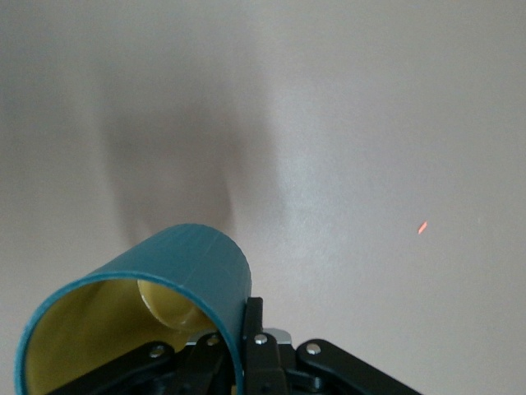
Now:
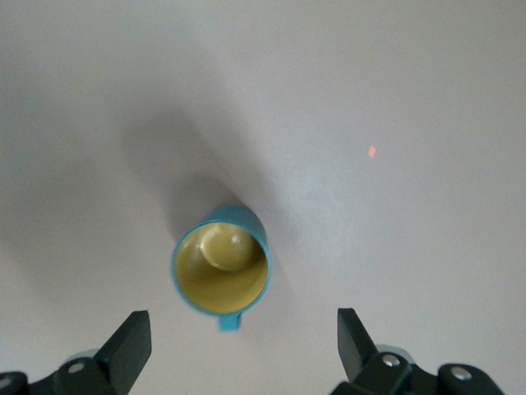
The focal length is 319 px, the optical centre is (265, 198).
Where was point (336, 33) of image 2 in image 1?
[431, 76]
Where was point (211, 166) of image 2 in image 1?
[236, 185]
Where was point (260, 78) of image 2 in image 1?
[326, 100]
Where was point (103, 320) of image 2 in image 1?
hidden
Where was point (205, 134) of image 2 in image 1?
[241, 145]
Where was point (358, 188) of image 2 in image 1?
[396, 261]
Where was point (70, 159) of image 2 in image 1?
[65, 122]
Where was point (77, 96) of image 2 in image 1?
[97, 48]
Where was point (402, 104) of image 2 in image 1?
[476, 182]
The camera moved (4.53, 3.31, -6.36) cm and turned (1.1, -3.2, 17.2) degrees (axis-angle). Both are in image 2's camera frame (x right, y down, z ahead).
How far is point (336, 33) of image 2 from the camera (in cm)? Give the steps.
In image 1: (431, 76)
Lens distortion: small
Without the rotation = (431, 76) rotated by (-1.1, 3.2, -17.2) degrees = (408, 33)
Shift in x = 408 - 336 = 72 px
Pixels from centre = 408 - 265 = 143 px
Depth = (focal length * move right - pixels from centre * move ahead) / shift = (319 * 4.53 - 143 * (-6.36)) / 72 = (1445.07 - (-909.48)) / 72 = 2354.55 / 72 = 32.7 cm
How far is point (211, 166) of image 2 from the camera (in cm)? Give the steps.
In image 1: (236, 185)
Lens distortion: small
Without the rotation = (236, 185) rotated by (-1.1, 3.2, -17.2) degrees = (252, 198)
Shift in x = 252 - 211 = 41 px
Pixels from centre = 252 - 265 = -13 px
Depth = (focal length * move right - pixels from centre * move ahead) / shift = (319 * 4.53 - (-13) * (-6.36)) / 41 = (1445.07 - 82.68) / 41 = 1362.39 / 41 = 33.2 cm
